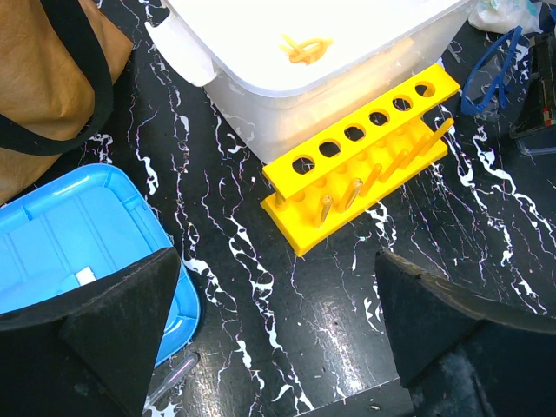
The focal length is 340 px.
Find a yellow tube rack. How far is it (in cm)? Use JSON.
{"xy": [317, 171], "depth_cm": 31.9}
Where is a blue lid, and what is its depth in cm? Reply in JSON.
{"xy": [83, 226], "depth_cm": 37.9}
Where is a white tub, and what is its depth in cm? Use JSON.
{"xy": [221, 43], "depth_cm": 25.6}
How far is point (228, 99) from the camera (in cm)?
36.0
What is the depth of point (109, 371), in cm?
8.9
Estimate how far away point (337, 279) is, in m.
0.38
